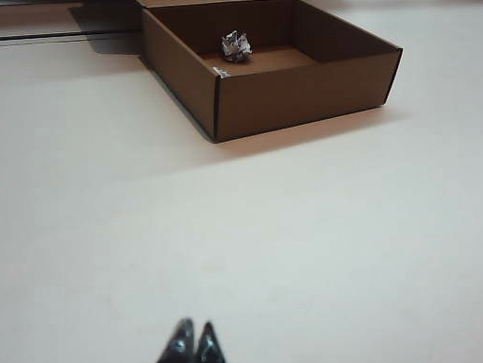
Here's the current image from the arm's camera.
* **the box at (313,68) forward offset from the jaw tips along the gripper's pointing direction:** 31.5 cm
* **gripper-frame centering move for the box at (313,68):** 7.3 cm right, 3.0 cm down
